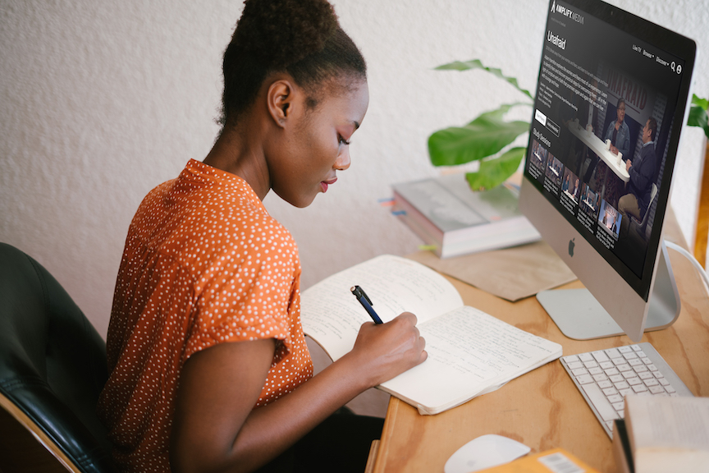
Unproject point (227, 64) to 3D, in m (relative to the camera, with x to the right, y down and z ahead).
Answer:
(-0.18, -0.24, 0.72)

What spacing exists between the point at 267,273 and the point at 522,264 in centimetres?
65

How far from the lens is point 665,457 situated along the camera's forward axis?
1.54 feet

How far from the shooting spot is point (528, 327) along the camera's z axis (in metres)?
0.85

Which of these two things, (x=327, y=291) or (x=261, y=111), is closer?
(x=261, y=111)

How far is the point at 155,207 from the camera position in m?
0.74

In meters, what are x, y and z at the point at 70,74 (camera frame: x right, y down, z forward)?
(-0.78, -0.45, 1.44)

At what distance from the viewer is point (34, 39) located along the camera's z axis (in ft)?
4.57

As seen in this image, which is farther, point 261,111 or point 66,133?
point 66,133

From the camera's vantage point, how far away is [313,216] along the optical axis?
166 centimetres

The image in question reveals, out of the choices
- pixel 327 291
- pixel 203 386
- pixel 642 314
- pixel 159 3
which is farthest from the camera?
pixel 159 3

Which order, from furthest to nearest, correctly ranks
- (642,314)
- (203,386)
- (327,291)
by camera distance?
1. (327,291)
2. (642,314)
3. (203,386)

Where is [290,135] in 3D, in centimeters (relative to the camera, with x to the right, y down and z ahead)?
(-9, -14, 70)

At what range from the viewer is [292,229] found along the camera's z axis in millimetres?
1676

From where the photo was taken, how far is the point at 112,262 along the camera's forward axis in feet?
5.54

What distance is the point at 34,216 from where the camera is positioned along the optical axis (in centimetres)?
159

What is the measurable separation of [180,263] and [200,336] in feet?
0.32

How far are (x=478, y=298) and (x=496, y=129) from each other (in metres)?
0.40

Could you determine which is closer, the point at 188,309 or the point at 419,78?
the point at 188,309

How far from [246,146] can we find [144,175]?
3.24ft

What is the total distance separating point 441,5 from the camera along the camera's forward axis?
140 cm

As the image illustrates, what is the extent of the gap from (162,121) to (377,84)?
2.08 ft

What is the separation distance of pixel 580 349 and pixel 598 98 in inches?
14.5
